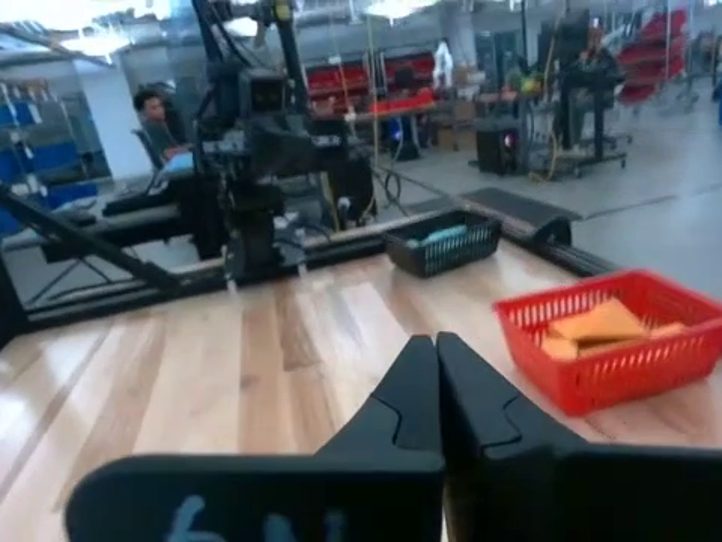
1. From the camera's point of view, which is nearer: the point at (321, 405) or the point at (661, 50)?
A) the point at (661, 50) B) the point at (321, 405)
B) the point at (321, 405)
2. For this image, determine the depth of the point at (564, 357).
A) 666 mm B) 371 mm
B) 371 mm
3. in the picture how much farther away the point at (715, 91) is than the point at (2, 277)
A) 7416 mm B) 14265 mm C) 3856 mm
C) 3856 mm
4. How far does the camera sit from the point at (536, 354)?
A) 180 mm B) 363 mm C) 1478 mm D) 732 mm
B) 363 mm
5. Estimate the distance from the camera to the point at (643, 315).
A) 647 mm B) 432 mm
B) 432 mm
